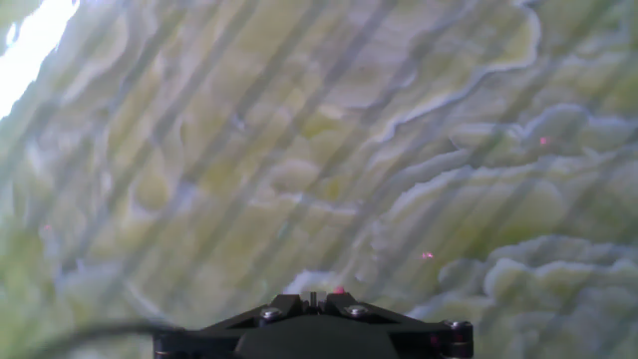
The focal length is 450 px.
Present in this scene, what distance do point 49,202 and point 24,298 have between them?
0.258 ft

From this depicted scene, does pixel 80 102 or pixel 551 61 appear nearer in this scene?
pixel 551 61

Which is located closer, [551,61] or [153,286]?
[551,61]

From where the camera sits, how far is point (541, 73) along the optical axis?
12.46 inches

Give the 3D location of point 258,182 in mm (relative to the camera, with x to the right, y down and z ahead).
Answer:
(-47, 6, 334)

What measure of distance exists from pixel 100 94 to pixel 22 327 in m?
0.193

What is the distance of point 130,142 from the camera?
338 mm

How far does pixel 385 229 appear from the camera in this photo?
1.083ft

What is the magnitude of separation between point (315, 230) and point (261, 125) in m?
0.088

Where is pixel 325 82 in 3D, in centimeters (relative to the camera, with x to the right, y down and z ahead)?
(0.2, -6.8, 32.6)

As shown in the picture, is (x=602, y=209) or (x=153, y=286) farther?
(x=153, y=286)

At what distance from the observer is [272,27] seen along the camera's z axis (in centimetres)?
32.7

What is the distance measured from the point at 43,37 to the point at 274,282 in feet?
0.827

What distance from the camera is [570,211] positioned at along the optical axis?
1.053 feet

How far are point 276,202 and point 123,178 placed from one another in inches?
4.63

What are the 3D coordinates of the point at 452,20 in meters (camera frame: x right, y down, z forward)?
(0.091, -0.109, 0.318)

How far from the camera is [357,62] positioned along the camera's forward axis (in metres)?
0.324

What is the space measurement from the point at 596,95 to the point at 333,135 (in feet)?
0.608

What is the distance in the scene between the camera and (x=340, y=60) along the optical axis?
1.066ft

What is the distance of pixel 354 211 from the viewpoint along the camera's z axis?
33.1cm

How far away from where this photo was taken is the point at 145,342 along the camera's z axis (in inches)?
13.67
